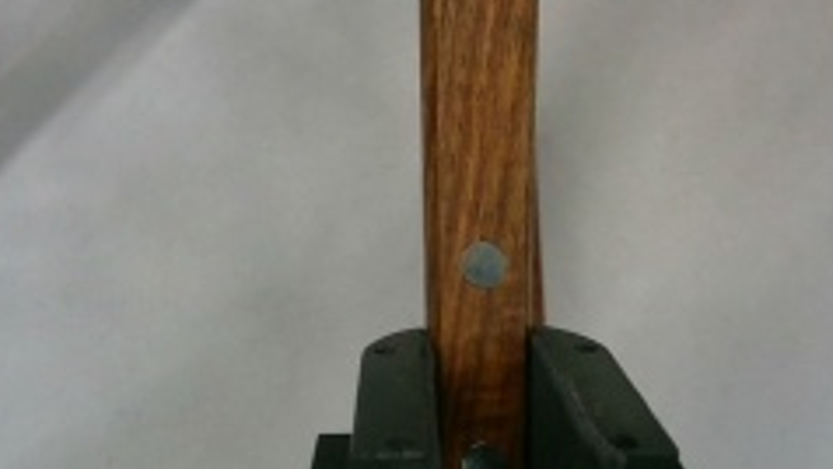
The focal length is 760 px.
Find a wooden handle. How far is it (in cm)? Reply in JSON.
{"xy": [484, 148], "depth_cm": 8.5}
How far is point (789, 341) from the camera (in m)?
0.158
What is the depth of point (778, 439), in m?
0.154
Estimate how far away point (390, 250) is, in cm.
15.6
